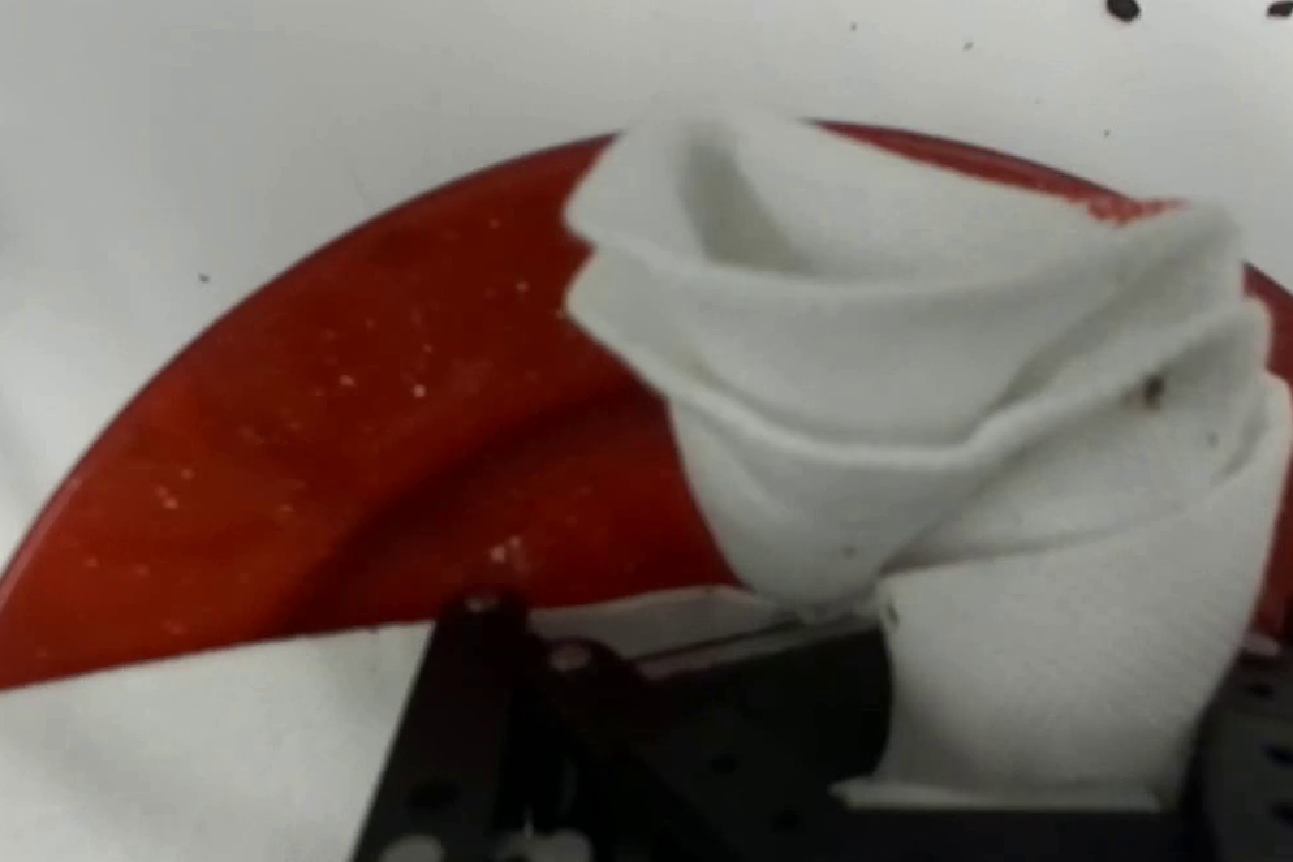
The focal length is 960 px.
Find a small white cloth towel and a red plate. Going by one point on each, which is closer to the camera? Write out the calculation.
Small white cloth towel: at (948, 360), depth ≈ 12.0 cm
Red plate: at (393, 447), depth ≈ 14.3 cm
Compare the depths: 12.0 < 14.3
Closer: small white cloth towel
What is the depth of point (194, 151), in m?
0.173
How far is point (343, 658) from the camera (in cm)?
13.9
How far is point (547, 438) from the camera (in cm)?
15.0
